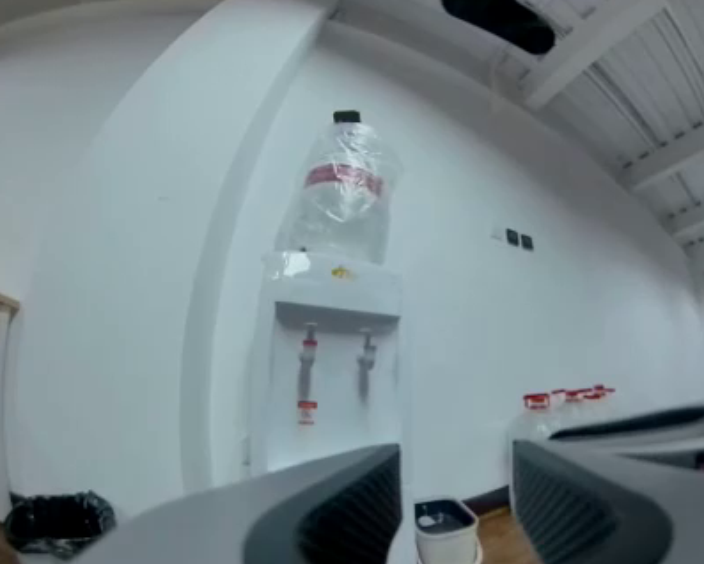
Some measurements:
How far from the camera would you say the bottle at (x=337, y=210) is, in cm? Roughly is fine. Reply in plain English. Relative to the camera, the bottle at (x=337, y=210) sits at a depth of 62 cm.
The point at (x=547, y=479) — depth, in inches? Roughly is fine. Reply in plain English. The camera sees the point at (x=547, y=479) at a depth of 2 in.
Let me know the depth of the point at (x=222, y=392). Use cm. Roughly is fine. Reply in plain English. From where the picture was taken, the point at (x=222, y=392) is about 76 cm away.
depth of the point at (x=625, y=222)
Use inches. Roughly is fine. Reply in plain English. The point at (x=625, y=222) is at a depth of 70 in.
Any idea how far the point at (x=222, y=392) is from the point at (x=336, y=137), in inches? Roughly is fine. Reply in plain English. The point at (x=222, y=392) and the point at (x=336, y=137) sit about 31 in from each other.
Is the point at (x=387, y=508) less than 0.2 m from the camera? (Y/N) Y
